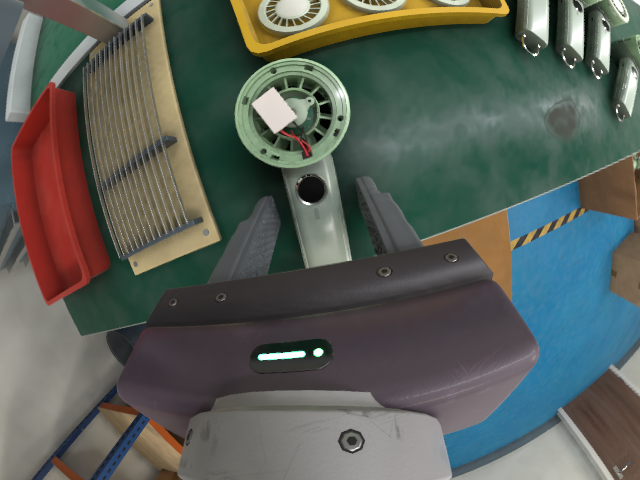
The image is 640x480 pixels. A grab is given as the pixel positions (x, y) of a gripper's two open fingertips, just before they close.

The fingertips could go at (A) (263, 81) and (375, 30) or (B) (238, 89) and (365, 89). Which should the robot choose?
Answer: B

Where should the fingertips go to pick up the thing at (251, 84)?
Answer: [[243, 157], [355, 91]]

